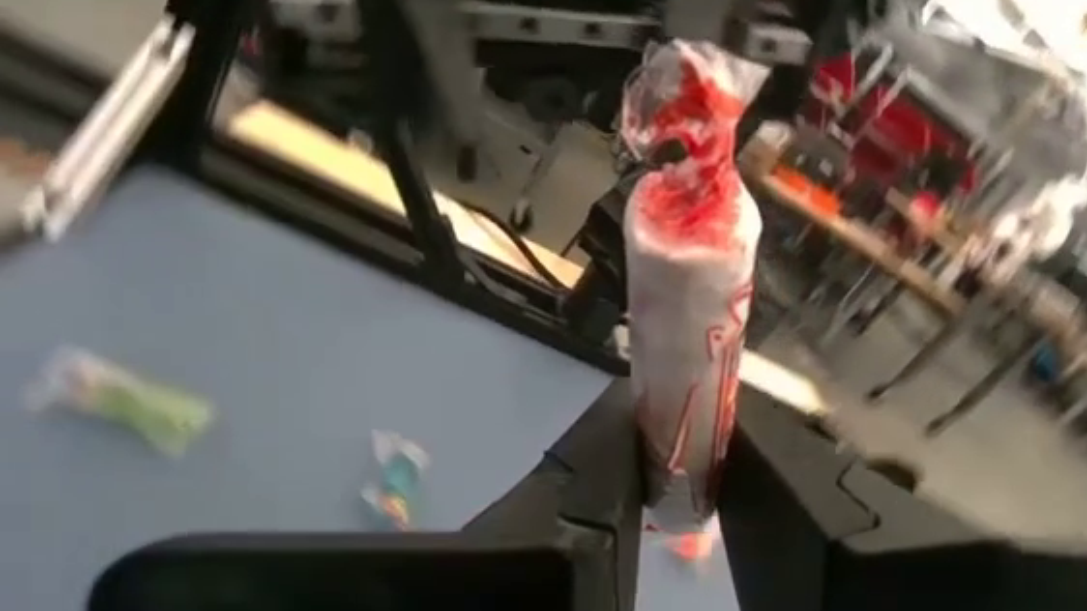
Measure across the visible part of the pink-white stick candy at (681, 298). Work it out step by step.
Actual span ≈ 1.3 cm
Edge pixels: (627, 297), (750, 301)
Span in the image = √((750 - 627)² + (301 - 297)²) = 123 px
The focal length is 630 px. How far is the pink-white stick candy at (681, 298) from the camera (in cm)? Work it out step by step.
Depth = focal length × actual span / span in the image = 630 × 1.3 / 123 = 6.7 cm
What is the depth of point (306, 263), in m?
0.46
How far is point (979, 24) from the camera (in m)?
4.11
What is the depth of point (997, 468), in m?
3.83
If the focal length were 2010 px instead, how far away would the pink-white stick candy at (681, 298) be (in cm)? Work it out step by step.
Depth = focal length × actual span / span in the image = 2010 × 1.3 / 123 = 21.2 cm
